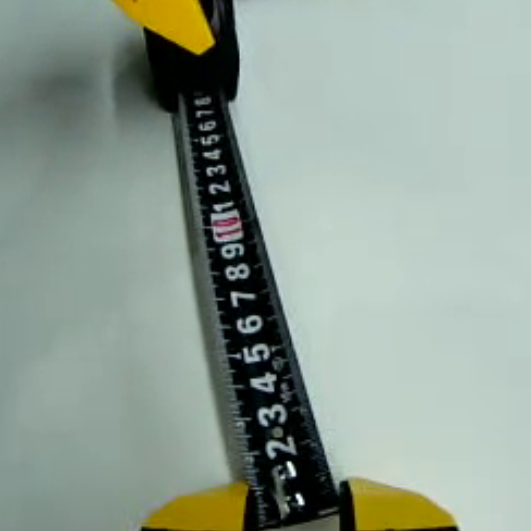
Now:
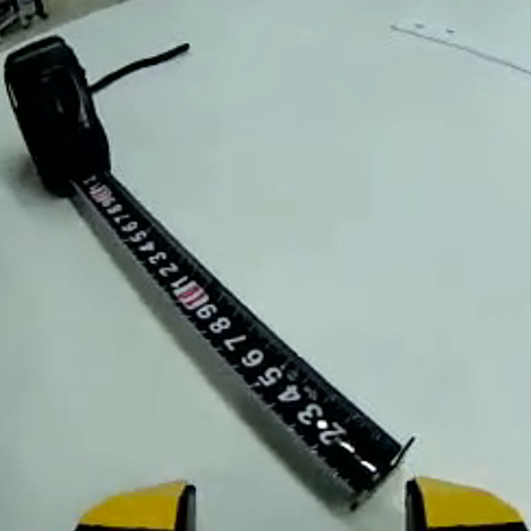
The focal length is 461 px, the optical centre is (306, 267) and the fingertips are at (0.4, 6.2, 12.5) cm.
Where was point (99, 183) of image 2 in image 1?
[209, 107]
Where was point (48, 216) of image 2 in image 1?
[139, 127]
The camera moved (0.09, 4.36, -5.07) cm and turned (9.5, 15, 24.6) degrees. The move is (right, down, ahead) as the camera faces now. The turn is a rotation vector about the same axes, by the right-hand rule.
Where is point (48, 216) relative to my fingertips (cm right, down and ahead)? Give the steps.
In image 1: (139, 127)
Lens distortion: noticeable, but triangulation still works here
With the camera's turn undone = (139, 127) rotated by (-9.5, -15, -24.6) degrees = (-41, 310)
Disparity in y = 310 - 216 = 94 px
Pixels from centre = 310 - 267 = 43 px
Depth = (focal length × move down - pixels from centre × move ahead) / disparity = (461 × 4.36 - 43 × (-5.07)) / 94 = (2009.96 - (-218.01)) / 94 = 2227.97 / 94 = 23.7 cm
Right of the camera ≈ -14.9 cm
Down from the camera ≈ -3.0 cm
From the fingertips = (right, down, depth) - fingertips = (-14.9, -3.0, 23.7) - (0.4, 6.2, 12.5) = (-15.3, -9.2, 11.2) cm
Would the fingertips close on that exact spot? no
